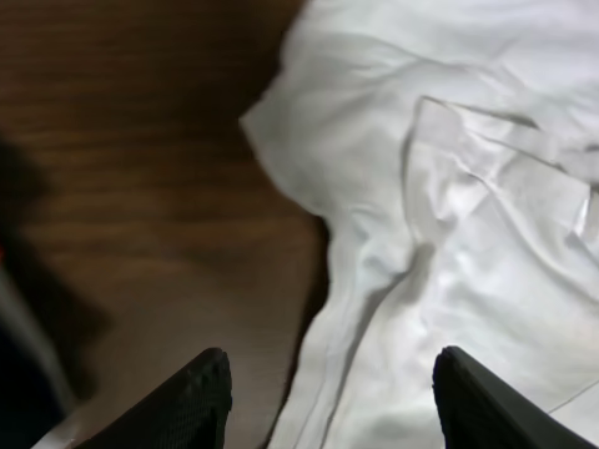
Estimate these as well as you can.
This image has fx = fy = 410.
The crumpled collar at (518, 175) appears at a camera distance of two hundred nine millimetres.
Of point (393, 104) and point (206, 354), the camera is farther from point (393, 104).
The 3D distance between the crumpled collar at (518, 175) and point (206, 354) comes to one hundred ninety-one millimetres.
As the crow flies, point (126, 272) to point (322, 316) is ninety-two millimetres.
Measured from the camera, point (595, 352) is two hundred nine millimetres away.
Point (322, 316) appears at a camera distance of one hundred ninety-five millimetres.
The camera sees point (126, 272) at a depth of one hundred ninety millimetres.
